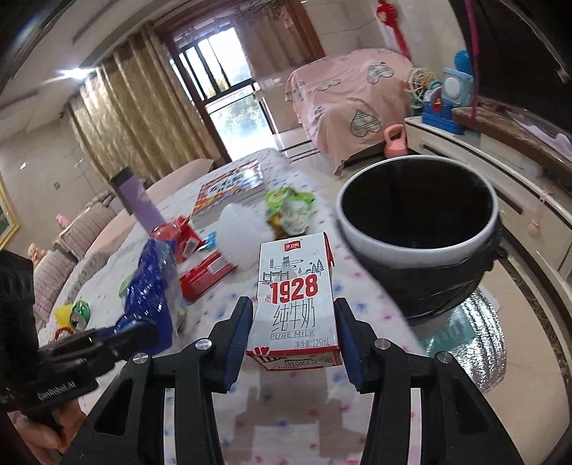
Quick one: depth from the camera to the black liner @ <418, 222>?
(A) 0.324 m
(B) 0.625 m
A
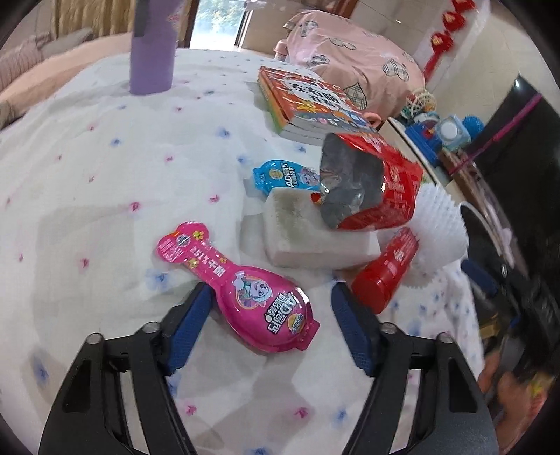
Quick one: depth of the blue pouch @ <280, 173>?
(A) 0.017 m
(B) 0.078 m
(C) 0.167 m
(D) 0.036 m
C
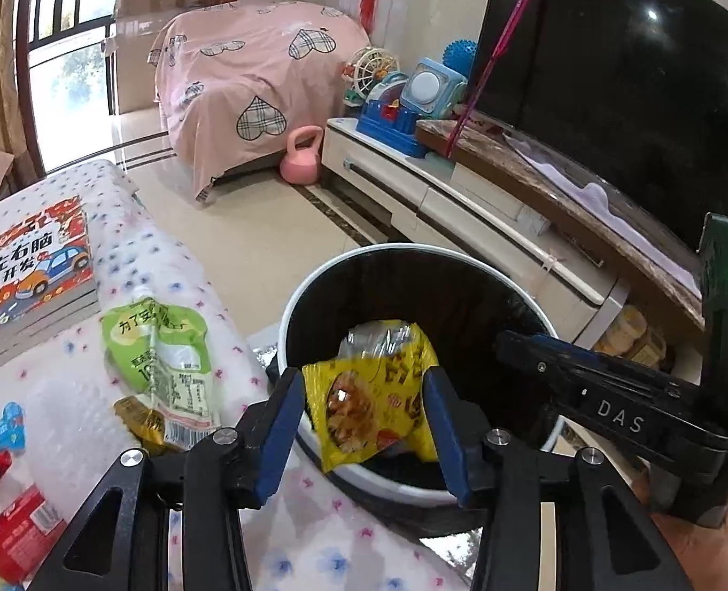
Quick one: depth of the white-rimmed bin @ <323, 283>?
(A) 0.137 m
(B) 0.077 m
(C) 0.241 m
C
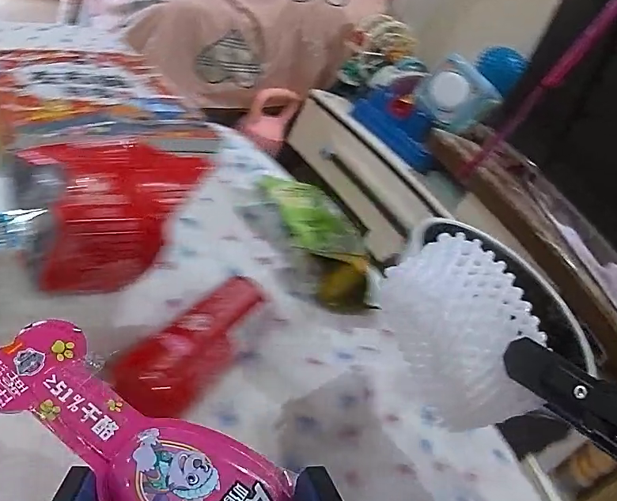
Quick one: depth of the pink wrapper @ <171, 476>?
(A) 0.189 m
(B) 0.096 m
B
